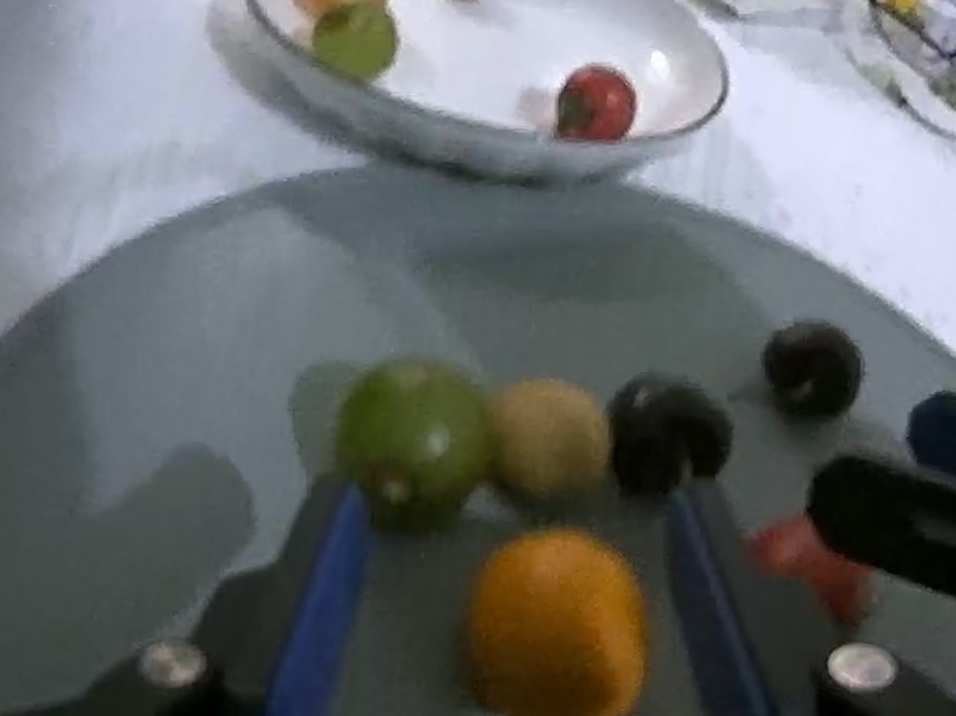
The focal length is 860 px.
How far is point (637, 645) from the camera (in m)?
0.136
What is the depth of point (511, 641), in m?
0.132
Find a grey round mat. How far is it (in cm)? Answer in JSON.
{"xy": [95, 481], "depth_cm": 15.4}
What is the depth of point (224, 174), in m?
0.235
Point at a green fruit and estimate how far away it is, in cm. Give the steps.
Pixel: (413, 435)
Edges: (414, 360), (414, 532)
Size in the image = 532 − 360 = 172 px
True size ≈ 3.4 cm
Distance = focal length × true size / size in the image = 860 × 3.4 / 172 = 17.0 cm
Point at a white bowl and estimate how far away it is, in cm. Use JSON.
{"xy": [655, 48], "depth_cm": 33.4}
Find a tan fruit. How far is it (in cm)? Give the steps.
Pixel: (546, 439)
Edges: (548, 379), (553, 502)
Size in the image = √((553 − 548)² + (502 − 379)²) = 123 px
True size ≈ 2.5 cm
Distance = focal length × true size / size in the image = 860 × 2.5 / 123 = 17.5 cm
